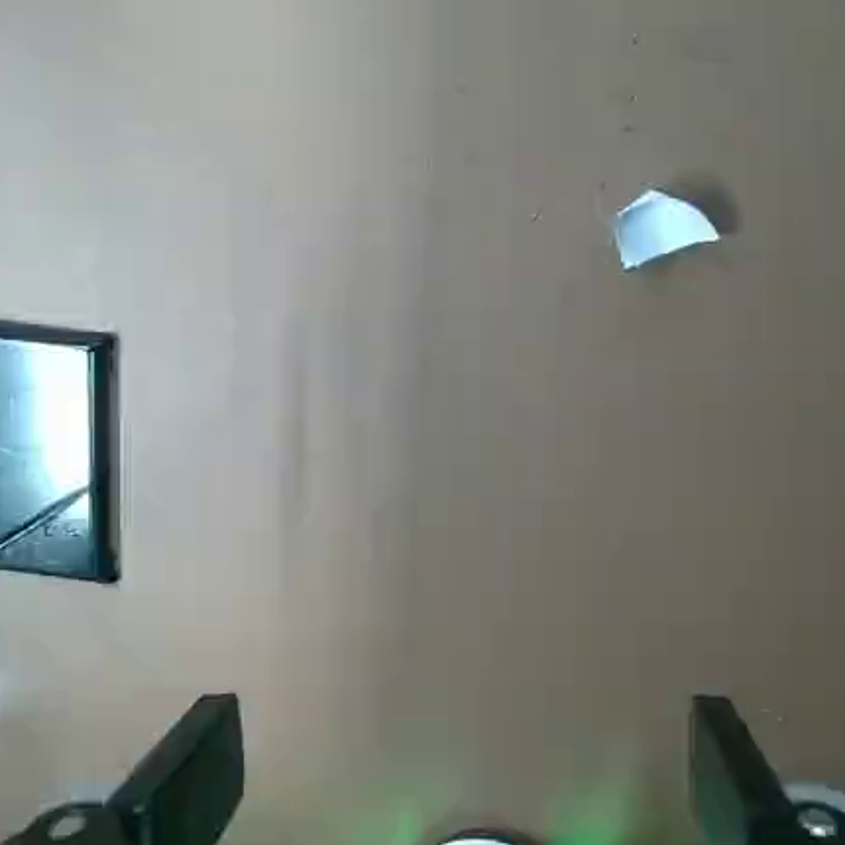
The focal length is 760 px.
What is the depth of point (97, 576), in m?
0.616
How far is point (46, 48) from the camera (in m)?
0.516
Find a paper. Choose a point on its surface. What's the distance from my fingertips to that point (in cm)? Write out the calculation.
Where the fingertips would meet: pixel (471, 704), depth ≈ 15.6 cm
Paper: pixel (657, 226), depth ≈ 53.8 cm
Ahead = object depth - fingertip depth = 53.8 - 15.6 = 38.2 cm
Right of the fingertips ≈ 11.0 cm
Down from the fingertips ≈ -20.4 cm
Total distance = √(ahead² + right² + down²) = √(38.2² + 11.0² + (-20.4)²) = 44.7 cm
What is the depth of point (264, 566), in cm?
62.6
